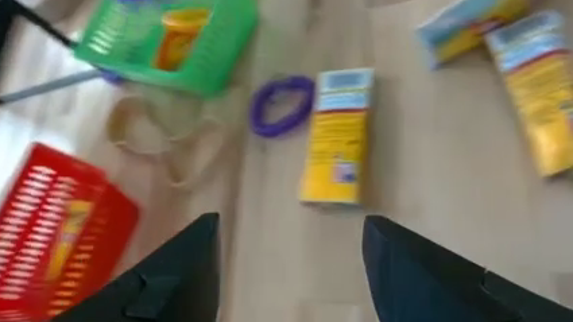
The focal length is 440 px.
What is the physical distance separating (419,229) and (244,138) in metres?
0.14

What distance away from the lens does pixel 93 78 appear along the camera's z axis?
45.2cm

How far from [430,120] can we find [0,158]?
18.25 inches

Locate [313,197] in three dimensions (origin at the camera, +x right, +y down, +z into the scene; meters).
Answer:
(0.016, 0.022, 0.272)

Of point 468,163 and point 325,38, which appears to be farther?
point 325,38

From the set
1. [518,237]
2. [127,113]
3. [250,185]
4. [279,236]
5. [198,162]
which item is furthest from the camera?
[127,113]

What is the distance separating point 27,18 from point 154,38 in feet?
0.38

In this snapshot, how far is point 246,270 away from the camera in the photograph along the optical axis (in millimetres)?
290

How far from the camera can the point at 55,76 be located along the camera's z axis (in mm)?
490

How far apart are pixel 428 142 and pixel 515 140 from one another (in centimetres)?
4.6

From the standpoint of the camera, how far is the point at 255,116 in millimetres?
328

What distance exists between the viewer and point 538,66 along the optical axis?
238 mm

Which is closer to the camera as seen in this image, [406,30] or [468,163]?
[468,163]

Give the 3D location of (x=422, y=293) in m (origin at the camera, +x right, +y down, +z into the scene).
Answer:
(0.024, 0.023, 0.078)

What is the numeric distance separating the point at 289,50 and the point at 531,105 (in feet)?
0.58

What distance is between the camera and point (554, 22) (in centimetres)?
24.7

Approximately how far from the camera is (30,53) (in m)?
0.54

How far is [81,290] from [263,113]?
18.9 centimetres

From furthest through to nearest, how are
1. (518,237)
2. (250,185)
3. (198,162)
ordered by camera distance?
(198,162) → (250,185) → (518,237)

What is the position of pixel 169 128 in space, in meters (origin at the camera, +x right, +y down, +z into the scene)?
(-0.103, -0.028, 0.373)

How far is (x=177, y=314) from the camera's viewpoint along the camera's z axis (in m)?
0.07

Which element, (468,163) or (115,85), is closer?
(468,163)

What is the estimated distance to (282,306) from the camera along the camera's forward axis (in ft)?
0.89
